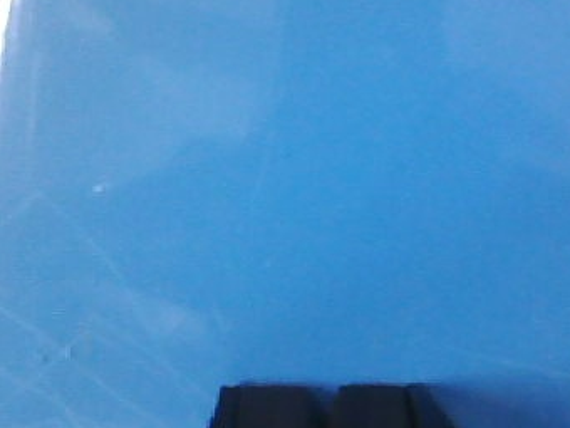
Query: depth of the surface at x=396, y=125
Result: around 10.8 centimetres
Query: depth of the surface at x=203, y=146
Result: around 11.1 centimetres
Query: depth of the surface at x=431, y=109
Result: around 10.7 centimetres
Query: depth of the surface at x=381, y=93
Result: around 10.7 centimetres
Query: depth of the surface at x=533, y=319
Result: around 11.0 centimetres
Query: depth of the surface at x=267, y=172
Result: around 11.1 centimetres
